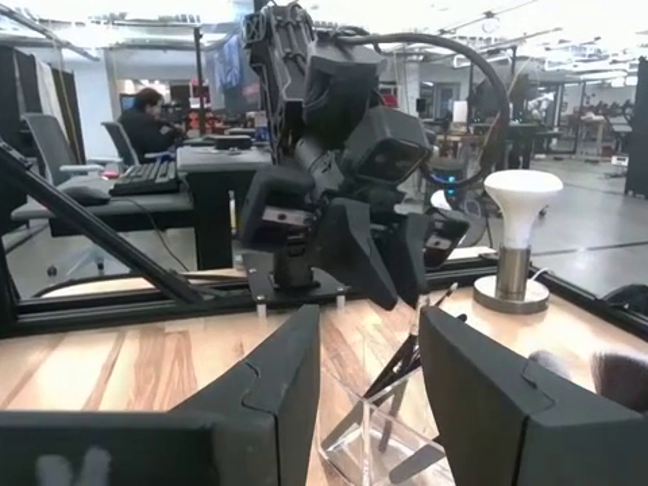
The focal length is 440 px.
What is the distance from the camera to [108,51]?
13.830 feet

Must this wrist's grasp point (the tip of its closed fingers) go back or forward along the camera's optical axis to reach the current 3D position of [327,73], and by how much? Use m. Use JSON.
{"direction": "forward", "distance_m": 0.224}

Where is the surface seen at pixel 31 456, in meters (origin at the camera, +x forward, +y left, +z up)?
(0.037, 0.025, -0.018)

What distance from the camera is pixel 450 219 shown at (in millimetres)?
348

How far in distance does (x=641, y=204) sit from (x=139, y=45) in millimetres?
5599

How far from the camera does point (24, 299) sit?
565mm

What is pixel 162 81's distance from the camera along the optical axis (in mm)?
4335

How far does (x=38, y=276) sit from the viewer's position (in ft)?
9.452

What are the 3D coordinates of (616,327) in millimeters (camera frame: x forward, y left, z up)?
(522, -353, -102)

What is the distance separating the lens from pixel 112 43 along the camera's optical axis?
4.194 metres

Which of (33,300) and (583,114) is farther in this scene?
(583,114)

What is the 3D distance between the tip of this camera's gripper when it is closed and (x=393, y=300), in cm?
16.1

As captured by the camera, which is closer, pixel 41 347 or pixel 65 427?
pixel 65 427

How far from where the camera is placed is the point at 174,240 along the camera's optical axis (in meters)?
1.017

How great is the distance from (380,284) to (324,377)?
0.646 ft

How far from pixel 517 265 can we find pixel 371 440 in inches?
13.90

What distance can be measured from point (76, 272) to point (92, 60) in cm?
242.5

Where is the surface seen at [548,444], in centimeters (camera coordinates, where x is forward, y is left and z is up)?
(5.4, -2.8, -2.5)

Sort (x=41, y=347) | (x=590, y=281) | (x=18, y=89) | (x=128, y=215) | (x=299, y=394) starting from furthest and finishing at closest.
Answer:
1. (x=18, y=89)
2. (x=590, y=281)
3. (x=128, y=215)
4. (x=41, y=347)
5. (x=299, y=394)

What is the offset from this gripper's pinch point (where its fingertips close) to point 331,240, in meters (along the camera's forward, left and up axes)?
(0.193, 0.006, 0.020)

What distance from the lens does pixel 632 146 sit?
4.813 m

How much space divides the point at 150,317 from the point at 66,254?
3223mm

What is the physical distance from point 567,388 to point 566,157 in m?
5.750

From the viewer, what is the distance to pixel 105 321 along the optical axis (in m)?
0.536

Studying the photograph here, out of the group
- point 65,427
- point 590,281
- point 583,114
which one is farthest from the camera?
point 583,114

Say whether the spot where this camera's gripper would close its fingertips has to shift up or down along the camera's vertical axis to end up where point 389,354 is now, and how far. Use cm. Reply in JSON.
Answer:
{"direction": "down", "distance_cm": 10.1}

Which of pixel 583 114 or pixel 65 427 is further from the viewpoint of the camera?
pixel 583 114
